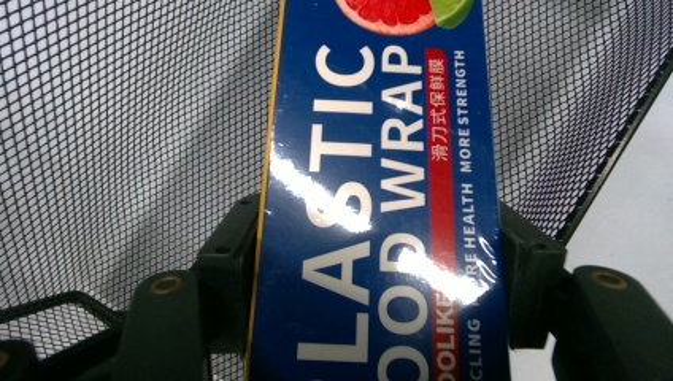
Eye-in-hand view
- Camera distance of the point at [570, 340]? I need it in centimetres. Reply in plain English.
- The range from the camera to the point at [570, 340] is 7 cm.
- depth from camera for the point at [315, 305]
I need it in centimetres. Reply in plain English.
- From the viewpoint of this photo, the point at [315, 305] is 7 cm away.
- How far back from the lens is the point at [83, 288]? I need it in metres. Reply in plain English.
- Measured from the camera, the point at [83, 288] is 0.20 m away.
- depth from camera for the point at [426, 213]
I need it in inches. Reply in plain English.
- Measured from the camera, the point at [426, 213] is 3 in away.
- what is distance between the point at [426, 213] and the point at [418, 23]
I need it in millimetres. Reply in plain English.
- The point at [418, 23] lies at a distance from the point at [426, 213] of about 47 mm.
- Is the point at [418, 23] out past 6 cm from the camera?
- yes
